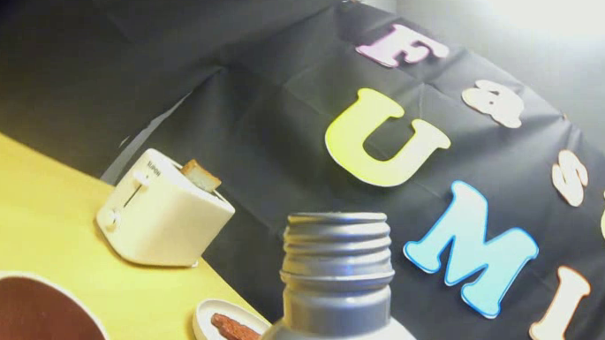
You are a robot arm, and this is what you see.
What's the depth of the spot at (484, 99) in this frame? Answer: Approx. 0.836 m
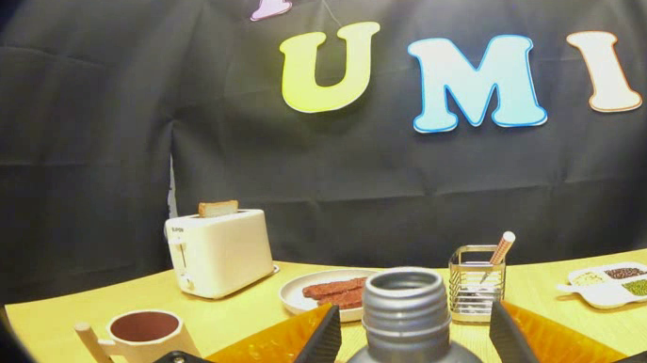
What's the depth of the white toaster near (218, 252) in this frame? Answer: Approx. 0.524 m
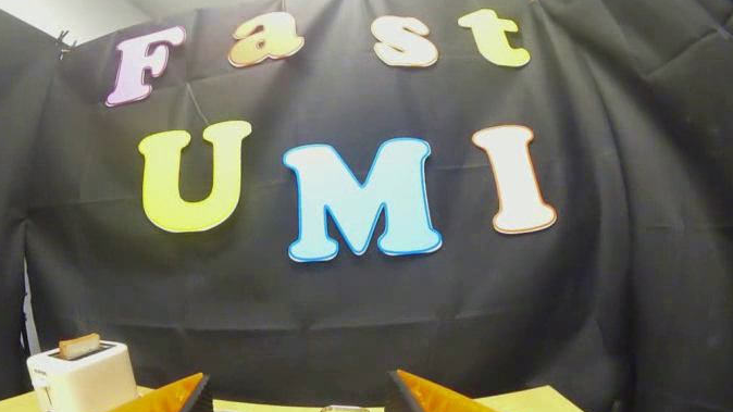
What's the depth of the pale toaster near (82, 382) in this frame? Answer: Approx. 0.369 m
